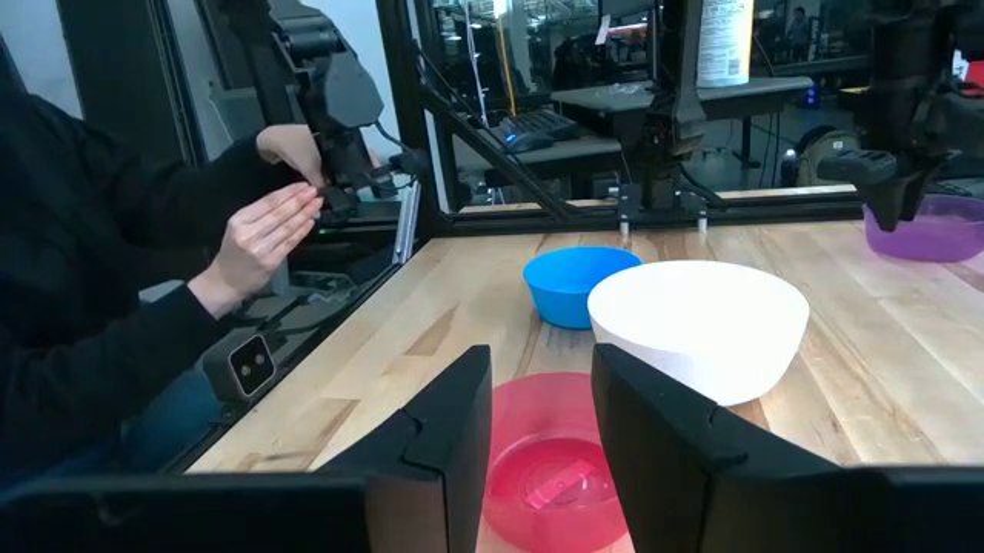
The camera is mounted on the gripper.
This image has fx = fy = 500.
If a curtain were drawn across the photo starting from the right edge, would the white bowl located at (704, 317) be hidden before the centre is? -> Yes
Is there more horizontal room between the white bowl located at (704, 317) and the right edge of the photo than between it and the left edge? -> No
